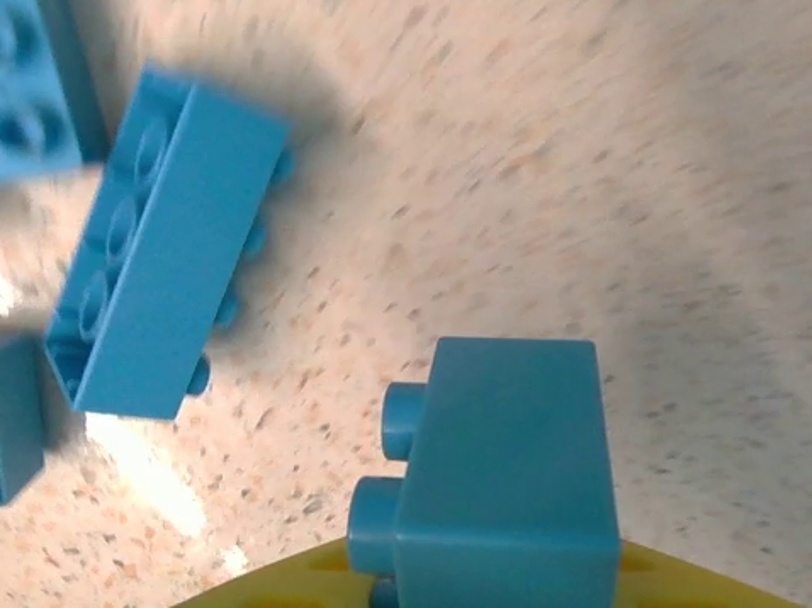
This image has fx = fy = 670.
> In a Ken Burns effect going from the blue brick at (196,157) to the blue lego at (495,535), does the view drift left or right?
A. left
B. right
B
> If you rotated the image a half turn, which side of the blue lego at (495,535) would the blue brick at (196,157) be on, left or right?
A. left
B. right
B
> If a function returns true when its first argument is farther from the camera, does `check(the blue lego at (495,535), the blue brick at (196,157))` return true?
A. yes
B. no
B
> If a ripple spread out evenly in all directions from the camera, which object would it pass second, the blue lego at (495,535) or the blue brick at (196,157)?
A. the blue lego
B. the blue brick
B
